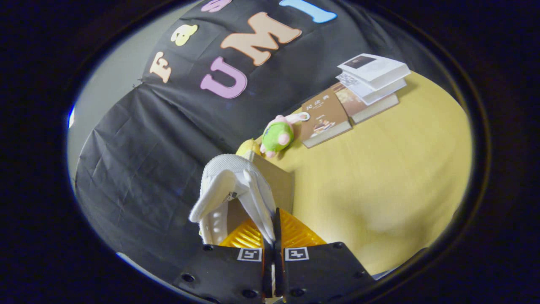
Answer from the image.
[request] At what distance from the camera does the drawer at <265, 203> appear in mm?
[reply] drawer not visible
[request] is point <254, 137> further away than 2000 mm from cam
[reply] no
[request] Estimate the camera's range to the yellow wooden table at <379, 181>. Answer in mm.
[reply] about 218 mm
